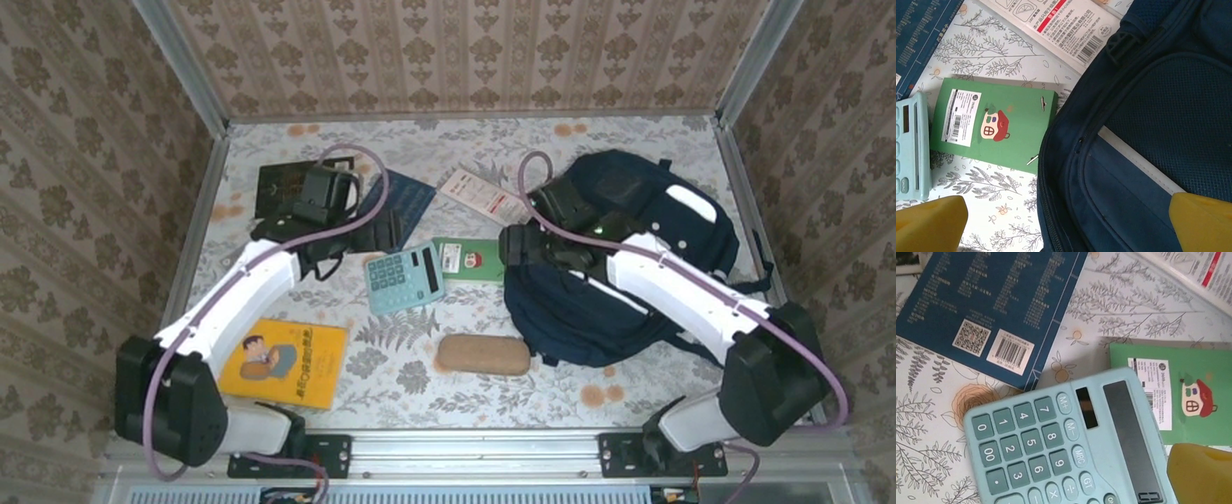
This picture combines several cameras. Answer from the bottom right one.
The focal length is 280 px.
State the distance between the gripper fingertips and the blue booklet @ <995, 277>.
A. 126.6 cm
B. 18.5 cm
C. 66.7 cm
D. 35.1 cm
B
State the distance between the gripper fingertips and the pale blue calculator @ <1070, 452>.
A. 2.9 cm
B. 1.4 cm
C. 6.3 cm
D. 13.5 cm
D
